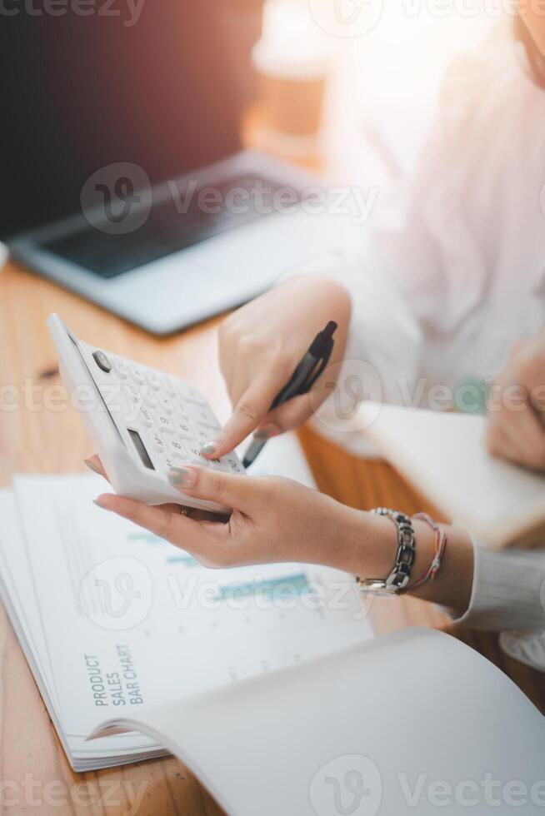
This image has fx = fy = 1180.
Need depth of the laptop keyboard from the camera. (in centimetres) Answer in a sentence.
Relative to the camera, the laptop keyboard sits at a depth of 108.3 cm.
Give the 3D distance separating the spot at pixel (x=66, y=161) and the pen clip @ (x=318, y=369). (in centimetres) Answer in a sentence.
The estimated distance from the pen clip @ (x=318, y=369) to the spot at pixel (x=66, y=161) is 34.8 cm.
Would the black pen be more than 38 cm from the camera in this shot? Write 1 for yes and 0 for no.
1
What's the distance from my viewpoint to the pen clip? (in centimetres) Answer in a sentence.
The pen clip is at a depth of 84.2 cm.
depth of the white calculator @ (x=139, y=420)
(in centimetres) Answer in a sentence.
From where the picture was taken, the white calculator @ (x=139, y=420) is about 67.0 cm away.
